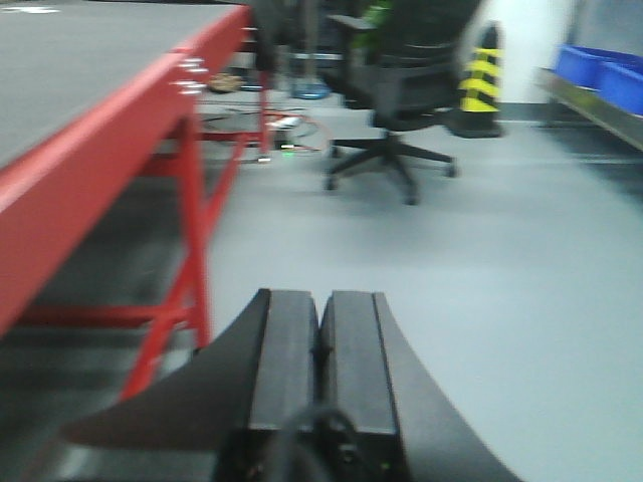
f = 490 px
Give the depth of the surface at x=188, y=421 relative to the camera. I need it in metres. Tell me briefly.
0.07 m or so.
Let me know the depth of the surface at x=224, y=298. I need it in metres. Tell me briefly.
Looks like 1.50 m.
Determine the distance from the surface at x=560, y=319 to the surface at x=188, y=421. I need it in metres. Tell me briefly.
Just about 1.58 m.
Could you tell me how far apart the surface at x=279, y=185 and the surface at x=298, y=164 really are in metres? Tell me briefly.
roughly 0.26 m
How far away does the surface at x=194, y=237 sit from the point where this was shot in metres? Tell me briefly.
Close to 1.10 m.
